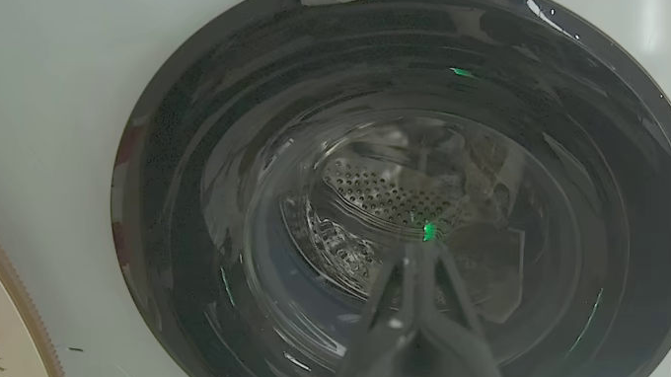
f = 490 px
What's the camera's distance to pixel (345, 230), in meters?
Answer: Somewhere near 0.500 meters.
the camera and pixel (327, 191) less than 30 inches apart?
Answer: yep
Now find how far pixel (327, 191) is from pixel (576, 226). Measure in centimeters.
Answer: roughly 23.3 centimeters
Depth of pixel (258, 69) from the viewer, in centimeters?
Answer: Roughly 36.6 centimeters from the viewpoint.
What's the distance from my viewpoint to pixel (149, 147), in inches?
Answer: About 16.2 inches.
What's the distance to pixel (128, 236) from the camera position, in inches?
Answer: Approximately 18.0 inches.
